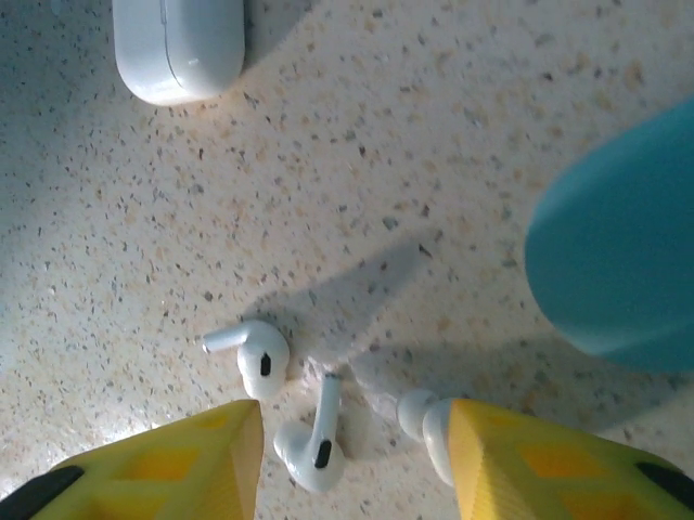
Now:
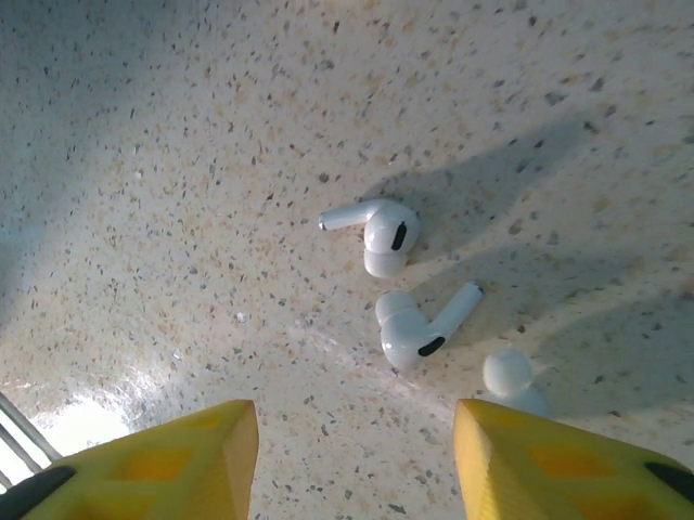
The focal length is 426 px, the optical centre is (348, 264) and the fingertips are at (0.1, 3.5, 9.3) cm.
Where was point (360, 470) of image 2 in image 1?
out of view
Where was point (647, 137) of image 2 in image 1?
[472, 260]
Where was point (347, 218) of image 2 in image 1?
[226, 341]
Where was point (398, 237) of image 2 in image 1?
[264, 366]
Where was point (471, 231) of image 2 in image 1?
[337, 348]
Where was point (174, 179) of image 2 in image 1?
[82, 295]
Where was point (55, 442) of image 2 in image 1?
out of view
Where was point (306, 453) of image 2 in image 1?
out of view
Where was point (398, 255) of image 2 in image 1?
[271, 378]
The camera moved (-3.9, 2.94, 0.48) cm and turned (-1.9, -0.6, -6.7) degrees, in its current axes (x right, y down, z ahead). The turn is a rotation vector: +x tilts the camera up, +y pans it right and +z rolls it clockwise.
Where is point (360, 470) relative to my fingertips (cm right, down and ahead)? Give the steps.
In image 1: out of view, so can't triangulate
Depth ≈ 14.2 cm
Right of the camera = (x − centre x) × depth ÷ focal length = (360 − 348) × 14.2 ÷ 426 = 0.4 cm
Down from the camera = (y − centre y) × depth ÷ focal length = (470 − 264) × 14.2 ÷ 426 = 6.9 cm
From the fingertips = (right, down, depth) − fingertips = (0.4, 6.9, 14.2) − (0.1, 3.5, 9.3) = (0.3, 3.4, 4.9) cm
Between the fingers? no
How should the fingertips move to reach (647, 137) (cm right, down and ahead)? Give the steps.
In image 1: (472, 260)
Lens distortion: small
Without the rotation = (472, 260) rotated by (1.9, 0.6, 6.7) degrees = (477, 261)
Parallax in x = 477 − 647 = -170 px
Pixels from centre = 477 − 348 = 129 px
Depth = (focal length × move right − pixels from centre × move ahead) ÷ parallax = (426 × (-3.9) − 129 × 0.48) ÷ (-170) = (-1661.4 − 61.92) ÷ (-170) = -1723.32 ÷ (-170) = 10.1 cm
Right of the camera = (x − centre x) × depth ÷ focal length = (647 − 348) × 10.1 ÷ 426 = 7.1 cm
Down from the camera = (y − centre y) × depth ÷ focal length = (137 − 264) × 10.1 ÷ 426 = -3.0 cm
From the fingertips = (right, down, depth) − fingertips = (7.1, -3.0, 10.1) − (0.1, 3.5, 9.3) = (7.0, -6.5, 0.8) cm
Between the fingers? no
